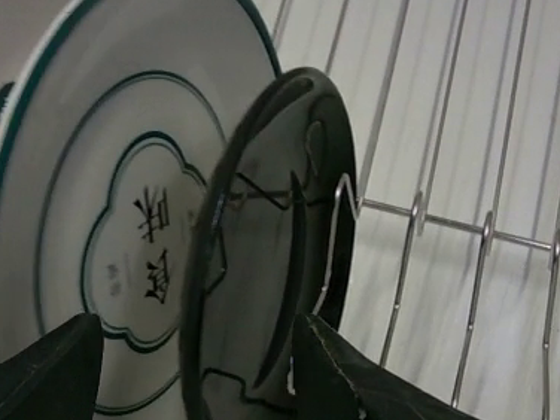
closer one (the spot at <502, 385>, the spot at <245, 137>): The spot at <245, 137>.
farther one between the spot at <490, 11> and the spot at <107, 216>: The spot at <490, 11>.
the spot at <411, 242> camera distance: 0.298 m.
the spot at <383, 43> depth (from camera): 0.332 m.
